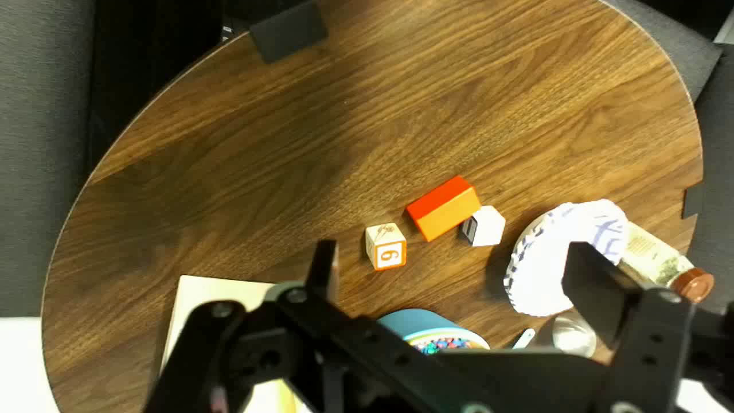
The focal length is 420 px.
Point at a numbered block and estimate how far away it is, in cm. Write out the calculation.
Pixel: (386, 242)
Edges: (382, 224), (390, 267)
Size in the image = √((390 - 382)² + (267 - 224)²) = 44 px
True size ≈ 4.1 cm
Distance = focal length × true size / size in the image = 420 × 4.1 / 44 = 39.1 cm
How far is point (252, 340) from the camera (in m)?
0.109
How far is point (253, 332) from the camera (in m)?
0.109
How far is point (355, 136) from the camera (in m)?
0.355
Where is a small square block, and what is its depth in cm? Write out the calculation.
Pixel: (483, 228)
Edges: (470, 242), (501, 215)
Size in the image = √((501 - 470)² + (242 - 215)²) = 41 px
True size ≈ 4.1 cm
Distance = focal length × true size / size in the image = 420 × 4.1 / 41 = 42.0 cm
